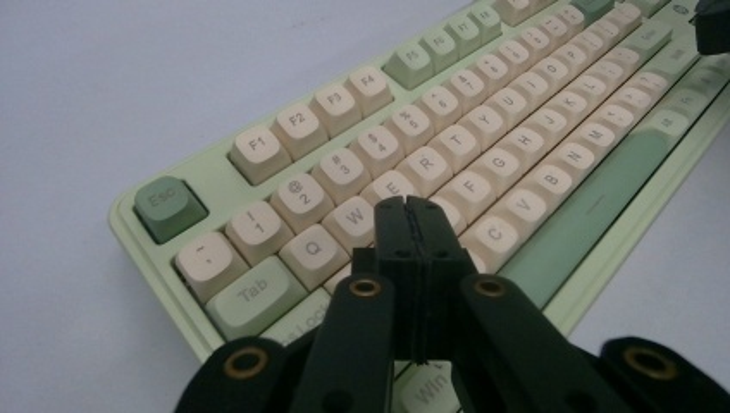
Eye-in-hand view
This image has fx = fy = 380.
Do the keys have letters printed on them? Yes, they do.
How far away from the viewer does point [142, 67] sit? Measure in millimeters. 221 mm
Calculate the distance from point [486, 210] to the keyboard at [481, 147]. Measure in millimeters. 32 mm
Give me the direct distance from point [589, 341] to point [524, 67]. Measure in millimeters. 130 mm
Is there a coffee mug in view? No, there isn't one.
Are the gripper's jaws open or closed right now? The gripper's jaws are closed.
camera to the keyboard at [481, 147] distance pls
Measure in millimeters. 161 mm
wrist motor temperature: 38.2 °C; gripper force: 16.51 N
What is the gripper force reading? The gripper force reads 16.51 N.
